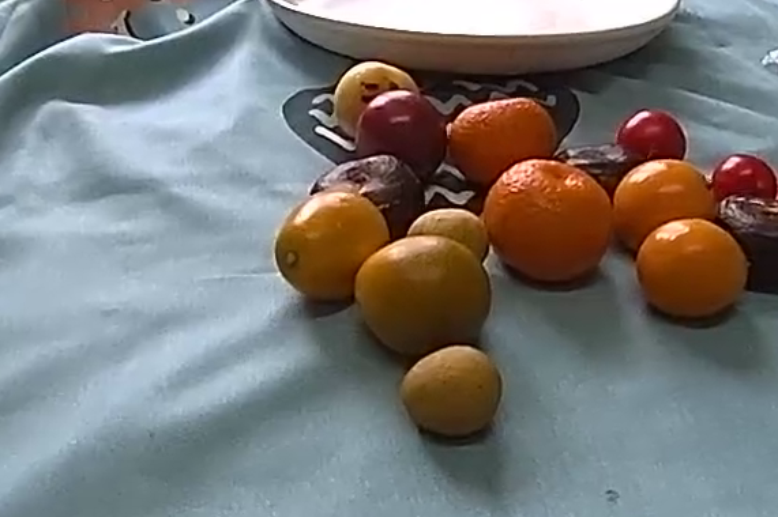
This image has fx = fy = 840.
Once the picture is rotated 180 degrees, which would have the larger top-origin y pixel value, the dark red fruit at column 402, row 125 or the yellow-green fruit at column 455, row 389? the dark red fruit
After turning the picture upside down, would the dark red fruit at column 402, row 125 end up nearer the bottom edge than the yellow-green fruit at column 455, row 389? yes
